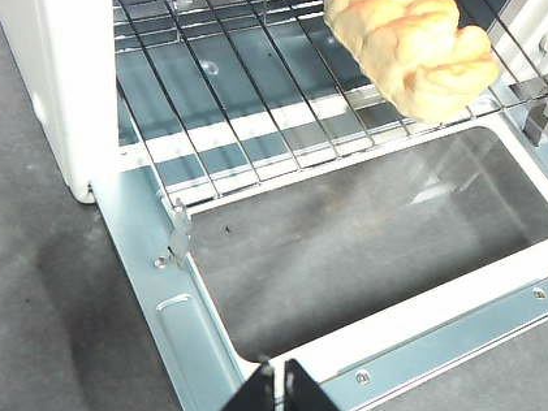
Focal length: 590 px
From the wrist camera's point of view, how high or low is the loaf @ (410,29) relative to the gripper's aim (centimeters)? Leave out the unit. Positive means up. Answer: 6.4
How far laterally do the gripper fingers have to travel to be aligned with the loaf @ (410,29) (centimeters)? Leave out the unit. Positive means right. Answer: 6.6
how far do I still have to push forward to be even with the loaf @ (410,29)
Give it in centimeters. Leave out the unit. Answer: 21.8
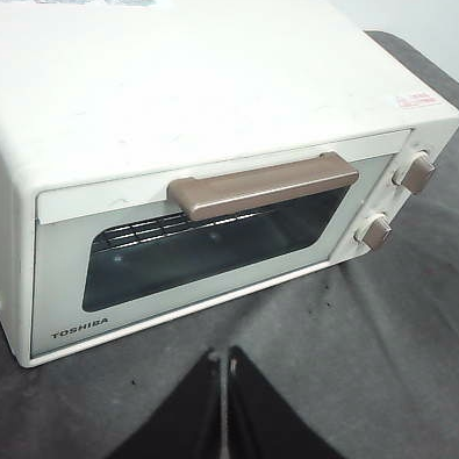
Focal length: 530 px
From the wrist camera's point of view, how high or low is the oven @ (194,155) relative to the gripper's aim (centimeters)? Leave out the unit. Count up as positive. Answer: 0.9
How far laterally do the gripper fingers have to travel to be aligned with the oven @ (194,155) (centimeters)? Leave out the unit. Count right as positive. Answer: -1.8
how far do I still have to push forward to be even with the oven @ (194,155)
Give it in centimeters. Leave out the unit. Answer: 19.4
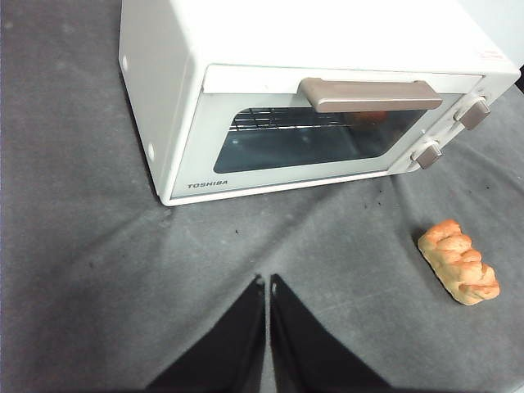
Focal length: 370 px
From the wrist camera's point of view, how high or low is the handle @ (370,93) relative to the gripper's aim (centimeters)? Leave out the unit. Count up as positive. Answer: 4.5
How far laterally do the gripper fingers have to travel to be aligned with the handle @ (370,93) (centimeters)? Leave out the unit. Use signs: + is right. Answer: 7.8
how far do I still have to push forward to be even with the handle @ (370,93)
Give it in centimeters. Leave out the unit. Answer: 19.2
